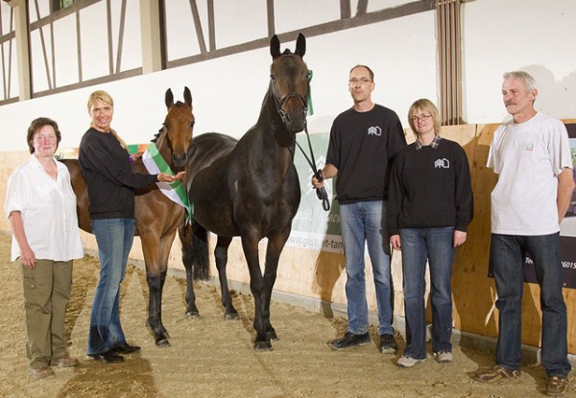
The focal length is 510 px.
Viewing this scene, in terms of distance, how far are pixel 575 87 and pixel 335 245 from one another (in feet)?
7.57

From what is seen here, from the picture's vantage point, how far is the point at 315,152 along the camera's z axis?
489 centimetres

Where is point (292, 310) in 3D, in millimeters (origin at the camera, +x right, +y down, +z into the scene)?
(41, 1063, 4824)

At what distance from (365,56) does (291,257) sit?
2075 mm

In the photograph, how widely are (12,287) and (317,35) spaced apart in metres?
4.63

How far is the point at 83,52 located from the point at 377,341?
813 cm

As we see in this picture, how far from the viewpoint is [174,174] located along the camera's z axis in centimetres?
377

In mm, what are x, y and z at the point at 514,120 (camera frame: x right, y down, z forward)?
(1268, -442, 2834)

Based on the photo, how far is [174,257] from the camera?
6574 mm

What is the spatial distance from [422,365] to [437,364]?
0.09m

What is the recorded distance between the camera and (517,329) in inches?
116

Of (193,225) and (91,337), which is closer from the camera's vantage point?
(91,337)

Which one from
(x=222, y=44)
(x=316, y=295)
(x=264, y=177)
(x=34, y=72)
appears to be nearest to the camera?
(x=264, y=177)

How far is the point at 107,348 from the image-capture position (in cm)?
357

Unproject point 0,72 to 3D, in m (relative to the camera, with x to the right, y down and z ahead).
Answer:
(-7.14, -3.15, 12.55)

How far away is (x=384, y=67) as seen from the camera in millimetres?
4465

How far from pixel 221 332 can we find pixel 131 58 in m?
5.54

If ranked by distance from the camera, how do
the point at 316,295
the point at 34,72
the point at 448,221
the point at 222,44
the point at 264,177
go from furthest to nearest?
1. the point at 34,72
2. the point at 222,44
3. the point at 316,295
4. the point at 264,177
5. the point at 448,221

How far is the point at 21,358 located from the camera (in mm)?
3707

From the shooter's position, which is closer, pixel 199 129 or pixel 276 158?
pixel 276 158

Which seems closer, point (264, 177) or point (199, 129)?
point (264, 177)

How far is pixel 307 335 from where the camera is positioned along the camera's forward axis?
13.4ft

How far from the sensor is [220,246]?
15.8 feet
